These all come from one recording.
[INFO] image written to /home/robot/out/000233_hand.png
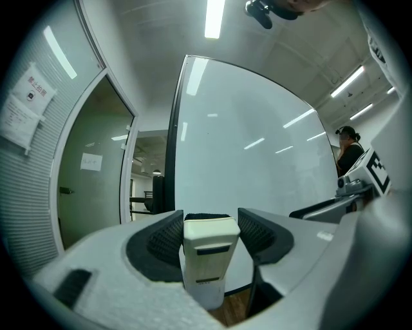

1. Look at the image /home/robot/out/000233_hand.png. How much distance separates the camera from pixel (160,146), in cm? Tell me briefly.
From the lens, pixel (160,146) is about 321.6 centimeters away.
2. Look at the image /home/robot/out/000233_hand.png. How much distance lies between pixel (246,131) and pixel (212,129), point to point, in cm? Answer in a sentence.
Measured in 3D, the distance from pixel (246,131) to pixel (212,129) is 9.6 centimeters.
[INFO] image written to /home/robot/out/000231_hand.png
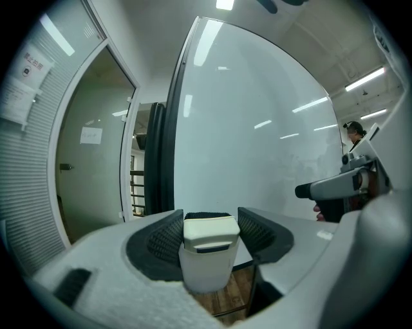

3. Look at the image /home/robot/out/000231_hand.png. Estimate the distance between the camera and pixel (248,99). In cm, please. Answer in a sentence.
Seen from the camera, pixel (248,99) lies at a depth of 16.4 centimeters.
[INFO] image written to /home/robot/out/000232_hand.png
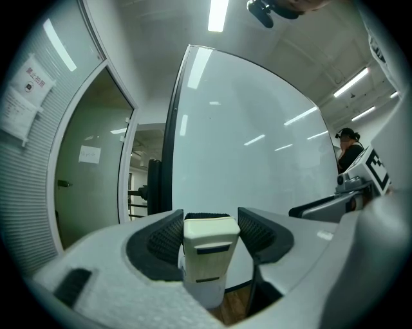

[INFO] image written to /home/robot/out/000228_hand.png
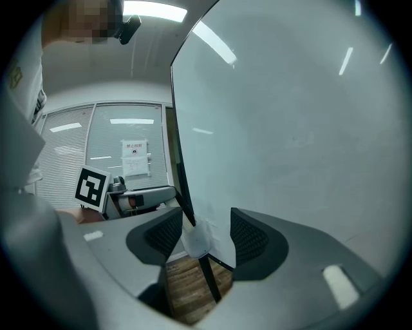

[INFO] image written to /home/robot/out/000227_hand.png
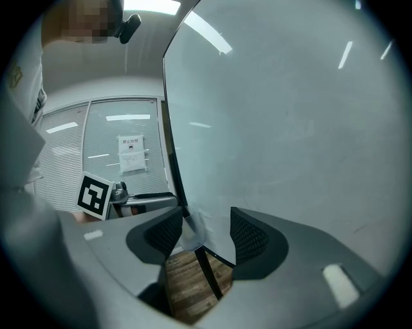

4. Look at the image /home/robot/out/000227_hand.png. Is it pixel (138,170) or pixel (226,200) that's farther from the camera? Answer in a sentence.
Comparing pixel (138,170) with pixel (226,200), the object at greater depth is pixel (138,170).
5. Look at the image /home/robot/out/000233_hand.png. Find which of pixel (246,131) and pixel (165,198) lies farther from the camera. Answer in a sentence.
In terms of distance to the camera, between pixel (246,131) and pixel (165,198) the larger belongs to pixel (246,131).
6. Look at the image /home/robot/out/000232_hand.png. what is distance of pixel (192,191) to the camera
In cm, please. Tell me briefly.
The depth of pixel (192,191) is 16.5 centimeters.
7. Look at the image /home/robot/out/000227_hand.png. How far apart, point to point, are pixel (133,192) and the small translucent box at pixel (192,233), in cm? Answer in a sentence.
As the crow flies, pixel (133,192) to the small translucent box at pixel (192,233) is 115.0 centimeters.
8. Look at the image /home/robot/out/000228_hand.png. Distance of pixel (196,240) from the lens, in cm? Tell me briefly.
Looking through the camera, pixel (196,240) is about 19.4 centimeters away.
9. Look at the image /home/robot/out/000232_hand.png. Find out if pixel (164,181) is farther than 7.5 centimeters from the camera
Yep
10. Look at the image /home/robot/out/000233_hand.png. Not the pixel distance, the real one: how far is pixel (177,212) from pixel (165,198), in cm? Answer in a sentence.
The actual distance between pixel (177,212) and pixel (165,198) is close to 10.0 centimeters.
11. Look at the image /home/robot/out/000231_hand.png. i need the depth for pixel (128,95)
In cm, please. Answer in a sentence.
From where the picture was taken, pixel (128,95) is about 105.0 centimeters away.
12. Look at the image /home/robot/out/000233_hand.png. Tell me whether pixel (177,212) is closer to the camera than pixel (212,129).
Yep
